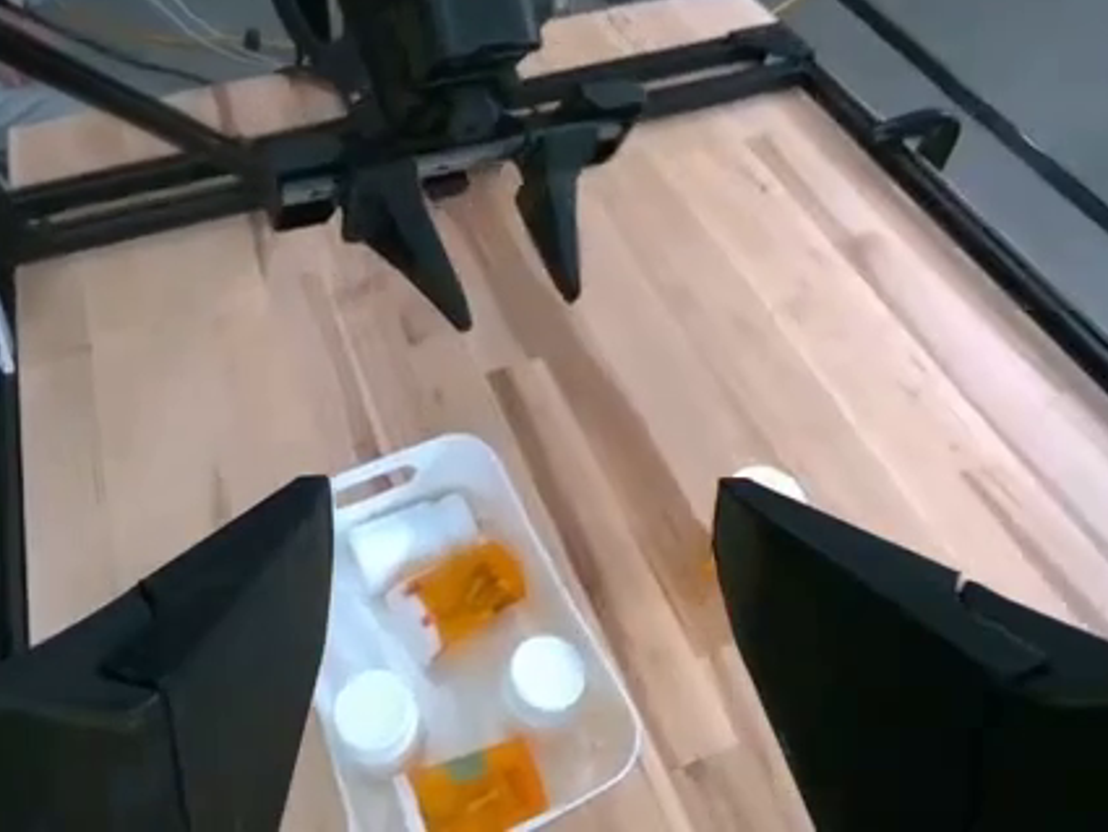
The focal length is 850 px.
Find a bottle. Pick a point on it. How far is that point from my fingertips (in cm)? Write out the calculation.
Where the fingertips would meet: at (536, 509), depth ≈ 10.9 cm
Bottle: at (374, 713), depth ≈ 39.6 cm
Forward = object depth - fingertip depth = 39.6 - 10.9 = 28.7 cm
Right of the fingertips ≈ -4.8 cm
Down from the fingertips ≈ 14.5 cm
Straight-line distance = √(forward² + right² + down²) = √(28.7² + (-4.8)² + 14.5²) = 32.5 cm
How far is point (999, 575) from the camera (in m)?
0.512
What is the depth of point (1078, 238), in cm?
196.0
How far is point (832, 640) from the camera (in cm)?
7.8
